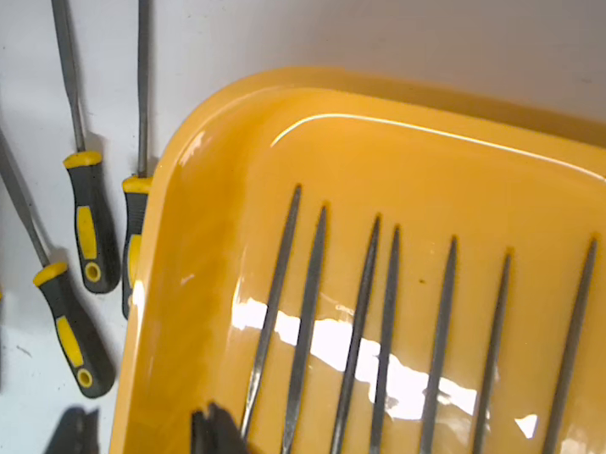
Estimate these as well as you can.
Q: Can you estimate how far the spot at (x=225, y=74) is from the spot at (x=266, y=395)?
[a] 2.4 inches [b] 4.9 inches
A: b
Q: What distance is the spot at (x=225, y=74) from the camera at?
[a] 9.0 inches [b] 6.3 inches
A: a
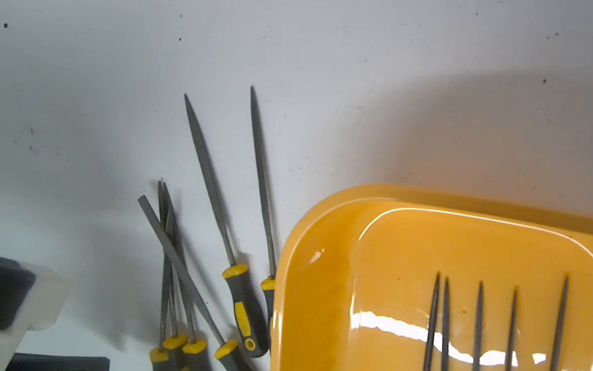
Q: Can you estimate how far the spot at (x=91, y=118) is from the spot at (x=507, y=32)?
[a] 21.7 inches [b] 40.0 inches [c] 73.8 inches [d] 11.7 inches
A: d
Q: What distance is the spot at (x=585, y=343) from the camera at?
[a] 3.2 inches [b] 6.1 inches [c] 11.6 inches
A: b
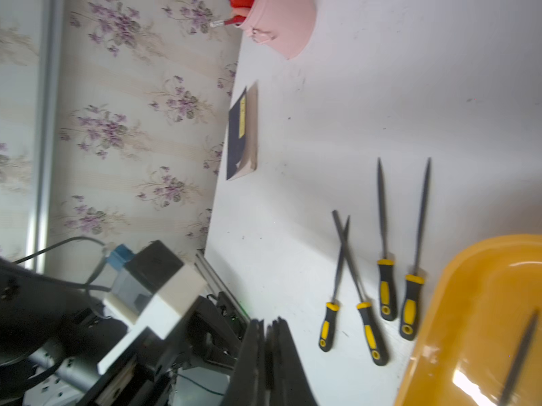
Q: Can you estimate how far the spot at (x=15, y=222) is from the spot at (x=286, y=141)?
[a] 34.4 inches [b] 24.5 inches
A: b
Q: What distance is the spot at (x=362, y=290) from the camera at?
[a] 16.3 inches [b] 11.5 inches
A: b
